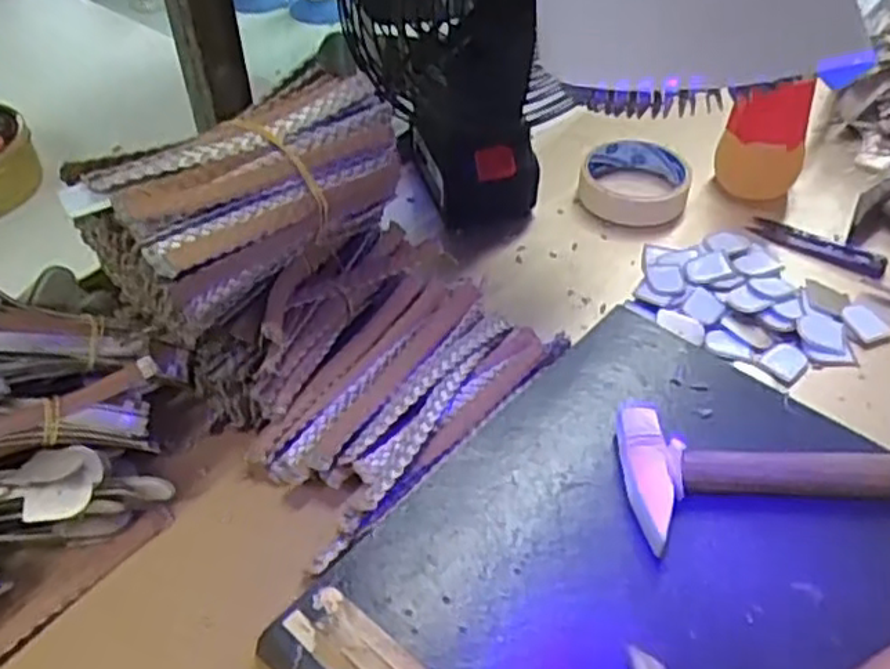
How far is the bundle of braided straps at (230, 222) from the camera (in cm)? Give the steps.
Endpoints: (109, 276), (380, 100)
Real size ~ 19.3 cm
Apparent size = sqrt((380 - 109)**2 + (276 - 100)**2) = 323 px
Focal length ~ 850 px
Depth = focal length * real size / apparent size = 850 * 19.3 / 323 = 50.8 cm
